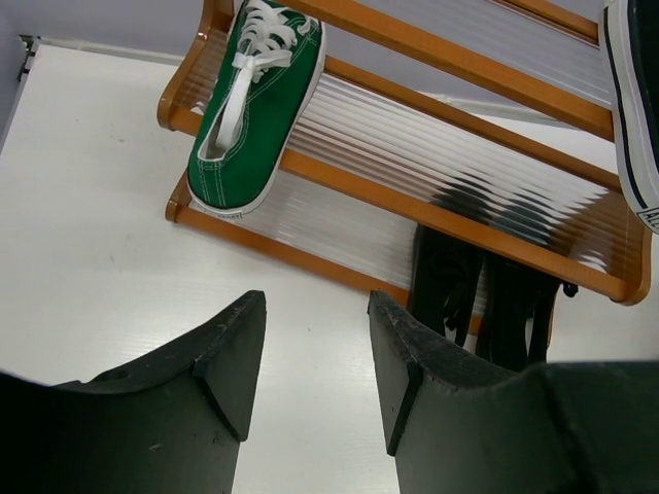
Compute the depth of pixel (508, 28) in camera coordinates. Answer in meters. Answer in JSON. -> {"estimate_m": 0.296}
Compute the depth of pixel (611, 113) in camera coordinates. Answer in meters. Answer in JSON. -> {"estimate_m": 0.278}
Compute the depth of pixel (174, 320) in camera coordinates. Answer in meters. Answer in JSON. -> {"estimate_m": 0.458}
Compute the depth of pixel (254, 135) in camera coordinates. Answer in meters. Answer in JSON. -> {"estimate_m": 0.322}
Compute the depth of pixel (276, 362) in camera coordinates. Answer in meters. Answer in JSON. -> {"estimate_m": 0.464}
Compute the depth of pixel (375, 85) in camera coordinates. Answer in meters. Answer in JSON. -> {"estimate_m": 0.427}
